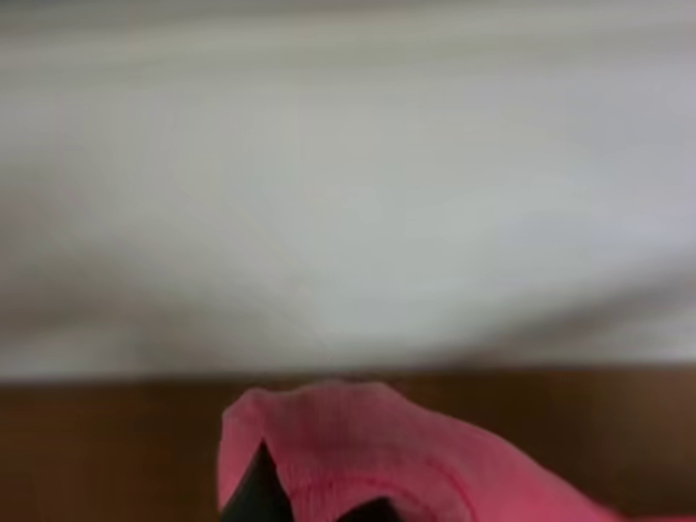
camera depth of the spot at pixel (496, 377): 531 millimetres.
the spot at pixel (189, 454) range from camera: 476 millimetres.
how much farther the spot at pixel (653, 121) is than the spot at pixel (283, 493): 242 millimetres.
